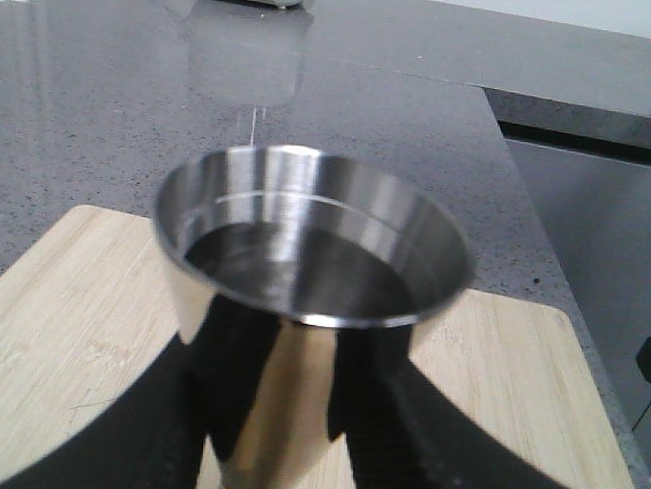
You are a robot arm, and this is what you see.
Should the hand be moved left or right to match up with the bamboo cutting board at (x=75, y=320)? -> left
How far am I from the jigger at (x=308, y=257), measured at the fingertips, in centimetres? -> 2.5 centimetres
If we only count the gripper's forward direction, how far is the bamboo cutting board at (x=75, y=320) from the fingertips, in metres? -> 0.119 metres
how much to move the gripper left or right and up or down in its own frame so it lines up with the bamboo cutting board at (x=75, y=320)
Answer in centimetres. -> left: 8.8 centimetres, down: 6.7 centimetres
